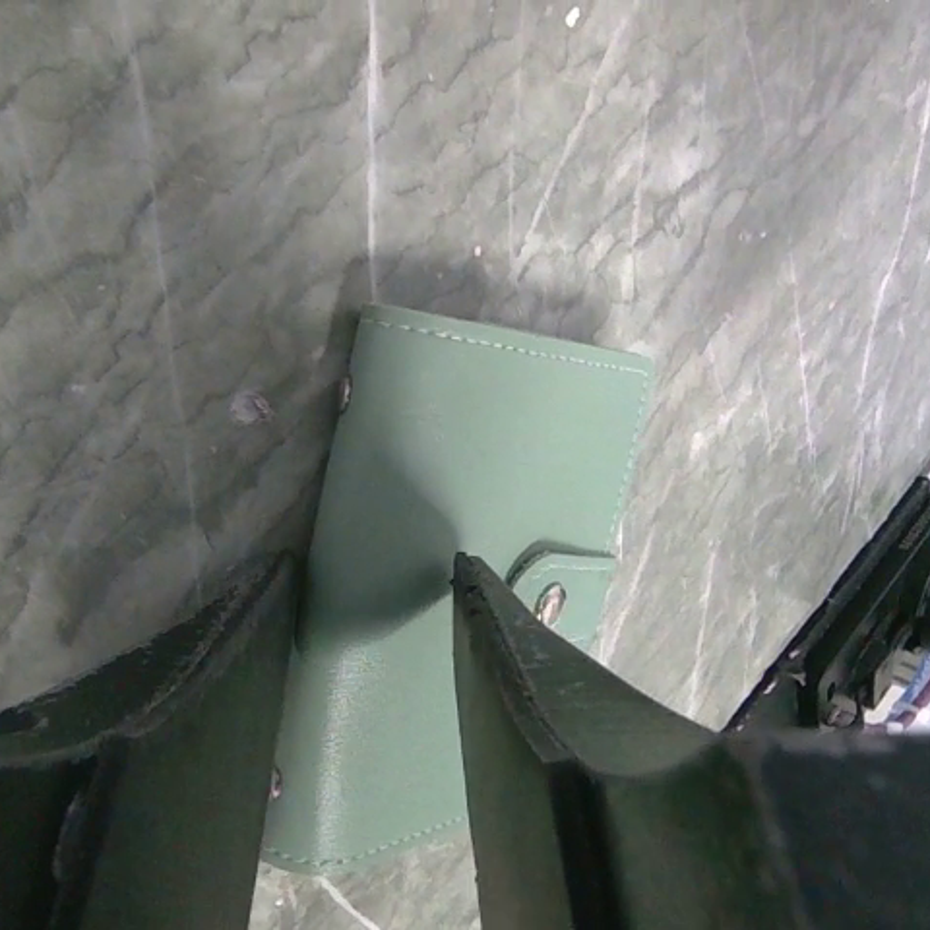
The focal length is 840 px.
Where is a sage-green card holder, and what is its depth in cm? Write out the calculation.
Pixel: (493, 415)
Endpoints: (403, 847), (508, 330)
Size in pixels = √((508 - 403)² + (847 - 330)²) = 528 px
Physical size ≈ 10.4 cm
Distance from the camera = focal length · physical size / size in pixels = 840 · 10.4 / 528 = 16.5 cm
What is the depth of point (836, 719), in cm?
35.3
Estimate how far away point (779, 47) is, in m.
0.207
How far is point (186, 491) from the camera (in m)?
0.136
